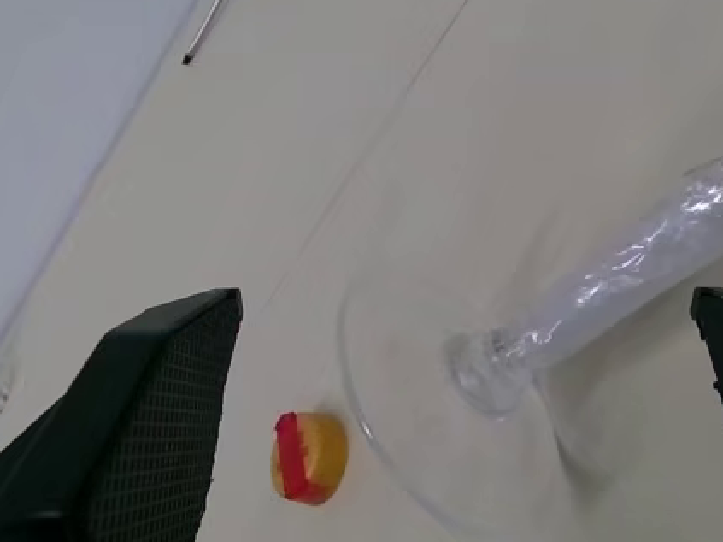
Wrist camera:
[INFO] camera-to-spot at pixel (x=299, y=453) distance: 24.1 cm.
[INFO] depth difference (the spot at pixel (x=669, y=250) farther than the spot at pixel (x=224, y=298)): 5.2 cm.
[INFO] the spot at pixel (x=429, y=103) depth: 28.1 cm.
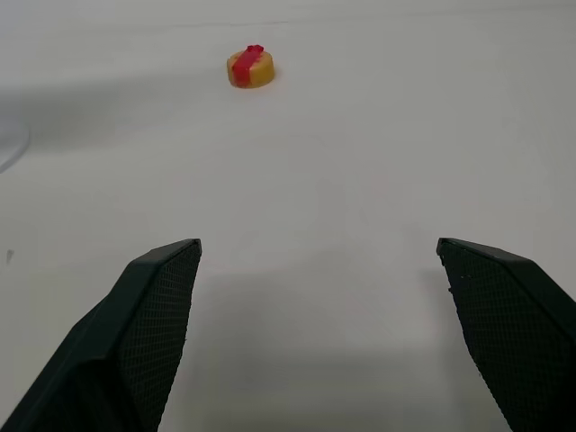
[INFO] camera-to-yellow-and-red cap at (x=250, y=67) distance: 24.0 cm.
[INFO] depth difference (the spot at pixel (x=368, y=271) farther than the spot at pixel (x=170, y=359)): 5.7 cm.
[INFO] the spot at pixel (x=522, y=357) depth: 6.8 cm.
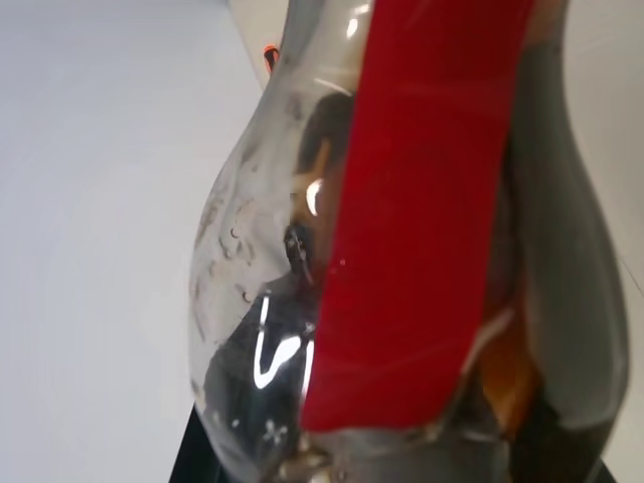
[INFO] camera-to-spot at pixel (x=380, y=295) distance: 9.9 cm.
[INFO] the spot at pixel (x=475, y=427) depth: 6.1 cm.
